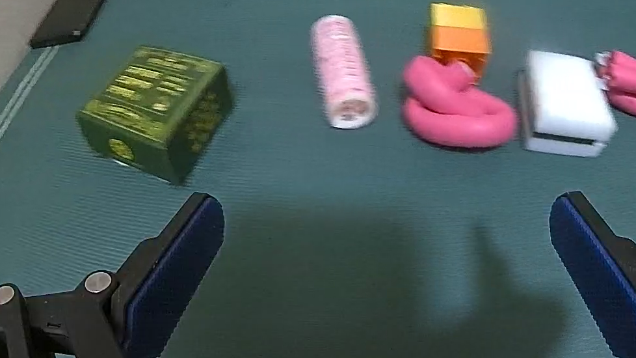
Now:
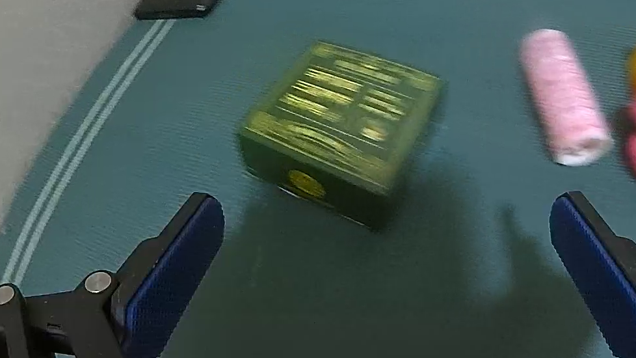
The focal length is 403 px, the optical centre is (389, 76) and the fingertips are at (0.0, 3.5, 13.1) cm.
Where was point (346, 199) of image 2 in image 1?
[145, 157]
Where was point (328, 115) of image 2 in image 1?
[134, 97]
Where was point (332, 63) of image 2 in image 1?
[146, 60]
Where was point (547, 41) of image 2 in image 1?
[327, 26]
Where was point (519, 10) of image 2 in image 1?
[322, 4]
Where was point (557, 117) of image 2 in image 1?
[327, 87]
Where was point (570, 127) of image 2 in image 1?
[334, 93]
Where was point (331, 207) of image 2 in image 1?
[141, 168]
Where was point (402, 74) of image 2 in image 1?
[191, 63]
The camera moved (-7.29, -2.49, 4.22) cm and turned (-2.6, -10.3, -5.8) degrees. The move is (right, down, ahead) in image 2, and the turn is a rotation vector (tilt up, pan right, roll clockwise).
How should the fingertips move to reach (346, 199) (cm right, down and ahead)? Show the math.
Same point in image 1: (145, 157)
Lens distortion: too large to triangulate
Depth by eye ≈ 14.3 cm
Right of the camera ≈ -1.6 cm
Down from the camera ≈ 4.5 cm
From the fingertips = (right, down, depth) − fingertips = (-1.6, 4.5, 14.3) − (0.0, 3.5, 13.1) = (-1.6, 1.0, 1.2) cm
Between the fingers? maybe
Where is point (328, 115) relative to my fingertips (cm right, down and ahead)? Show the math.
Same point in image 1: (134, 97)
Lens distortion: too large to triangulate
Depth by eye ≈ 15.3 cm
Right of the camera = (x − centre x) × depth / focal length = (328 − 389) × 15.3 / 403 = -2.3 cm
Down from the camera = (y − centre y) × depth / focal length = (115 − 76) × 15.3 / 403 = 1.5 cm
From the fingertips = (right, down, depth) − fingertips = (-2.3, 1.5, 15.3) − (0.0, 3.5, 13.1) = (-2.3, -2.0, 2.2) cm
Between the fingers? no
